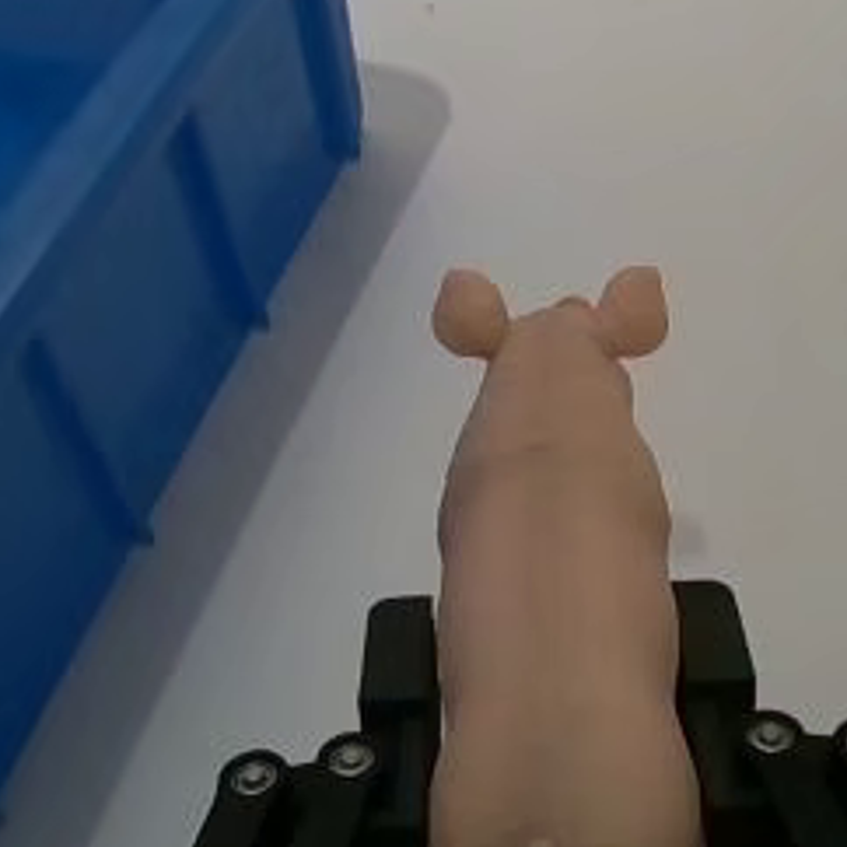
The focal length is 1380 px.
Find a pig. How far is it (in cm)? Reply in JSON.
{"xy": [568, 824], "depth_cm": 13.5}
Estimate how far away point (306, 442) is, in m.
0.236
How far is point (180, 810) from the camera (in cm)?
19.4
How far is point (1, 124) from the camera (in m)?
0.290
